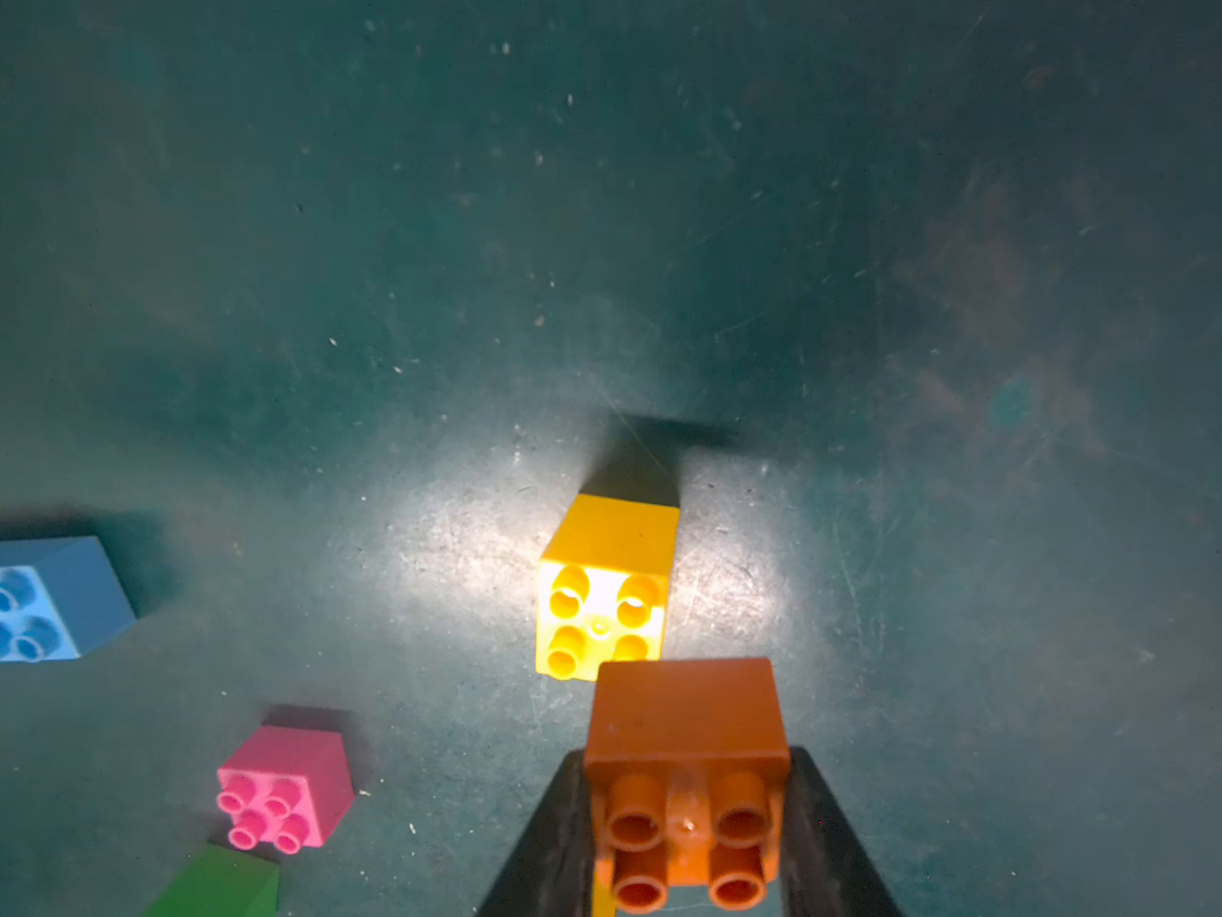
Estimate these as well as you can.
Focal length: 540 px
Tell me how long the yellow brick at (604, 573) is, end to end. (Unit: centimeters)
Around 4.8 cm long.
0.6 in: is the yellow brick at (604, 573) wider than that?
Yes
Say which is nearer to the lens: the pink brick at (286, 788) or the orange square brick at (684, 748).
The orange square brick is nearer the lens.
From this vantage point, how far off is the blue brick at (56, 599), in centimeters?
Depth: 17.2 cm.
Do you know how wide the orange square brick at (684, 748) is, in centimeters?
That'd be about 3.0 cm.
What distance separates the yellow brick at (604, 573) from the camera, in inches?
Looks like 5.1 in.
